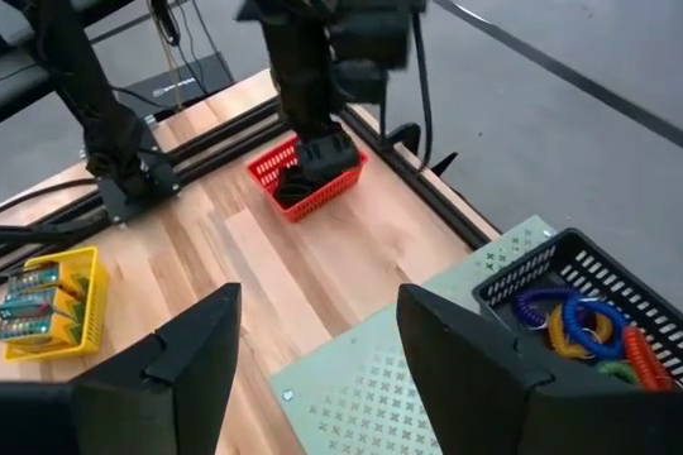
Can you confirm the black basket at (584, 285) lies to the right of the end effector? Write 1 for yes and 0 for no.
1
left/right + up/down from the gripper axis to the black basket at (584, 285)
right 257 millimeters, down 116 millimeters
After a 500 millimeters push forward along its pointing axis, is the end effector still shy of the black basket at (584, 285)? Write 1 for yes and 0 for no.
0
